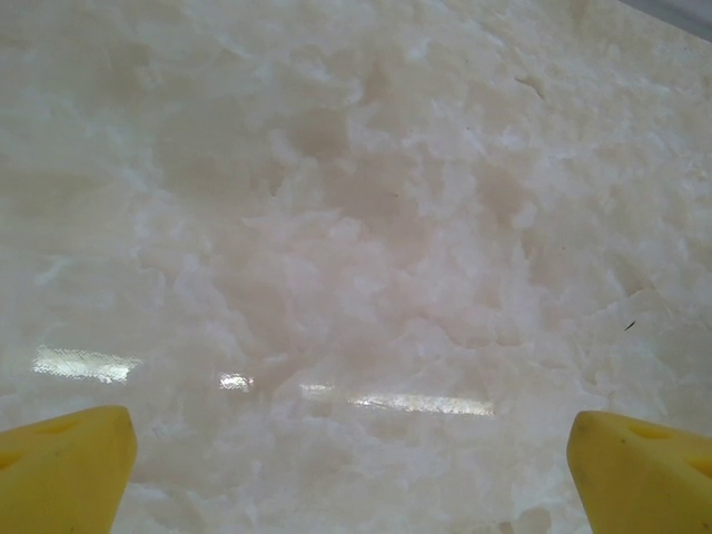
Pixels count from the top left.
depth to the point at (73, 200):
22 centimetres
viewer distance to the point at (455, 367):
27 centimetres
the point at (320, 446) depth:
24 centimetres
range to the point at (51, 147):
22 centimetres
distance from camera to the point at (136, 364):
21 centimetres
